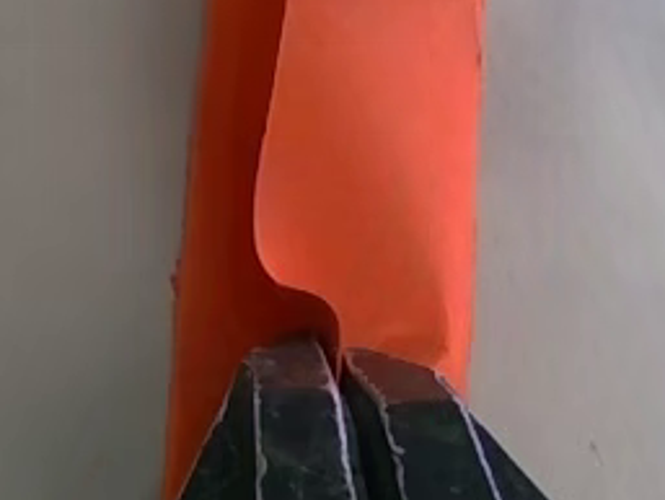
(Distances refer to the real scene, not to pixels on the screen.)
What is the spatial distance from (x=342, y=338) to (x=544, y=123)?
0.189ft

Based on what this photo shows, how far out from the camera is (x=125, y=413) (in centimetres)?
9.0

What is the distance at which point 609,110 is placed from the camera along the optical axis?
16.2cm

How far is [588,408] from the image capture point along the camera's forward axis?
13.6 centimetres

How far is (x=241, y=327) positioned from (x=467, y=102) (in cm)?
4.6

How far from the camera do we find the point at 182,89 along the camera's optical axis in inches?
4.17

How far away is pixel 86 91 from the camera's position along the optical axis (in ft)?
0.324

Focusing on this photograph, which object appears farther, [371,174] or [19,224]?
[371,174]

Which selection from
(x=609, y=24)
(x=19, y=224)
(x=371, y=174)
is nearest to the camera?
(x=19, y=224)

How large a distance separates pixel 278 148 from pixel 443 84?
1.14 inches

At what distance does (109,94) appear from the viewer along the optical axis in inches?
3.95

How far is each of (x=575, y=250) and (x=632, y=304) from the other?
1.3 cm

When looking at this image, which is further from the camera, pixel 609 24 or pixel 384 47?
pixel 609 24

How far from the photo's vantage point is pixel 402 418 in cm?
8.5

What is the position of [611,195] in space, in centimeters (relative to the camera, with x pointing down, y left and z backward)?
(-0.8, -4.2, -15.5)

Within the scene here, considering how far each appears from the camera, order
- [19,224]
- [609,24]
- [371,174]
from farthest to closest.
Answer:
[609,24] → [371,174] → [19,224]

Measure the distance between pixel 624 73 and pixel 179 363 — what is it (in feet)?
0.340

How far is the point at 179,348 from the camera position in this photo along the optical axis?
98mm

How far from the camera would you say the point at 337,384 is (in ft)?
0.324

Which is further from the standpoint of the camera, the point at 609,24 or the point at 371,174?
the point at 609,24

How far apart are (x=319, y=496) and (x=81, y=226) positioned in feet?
0.122

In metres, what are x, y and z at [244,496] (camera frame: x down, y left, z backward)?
(0.018, 0.006, -0.074)

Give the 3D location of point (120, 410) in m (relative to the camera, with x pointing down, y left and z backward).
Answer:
(0.014, 0.019, -0.090)
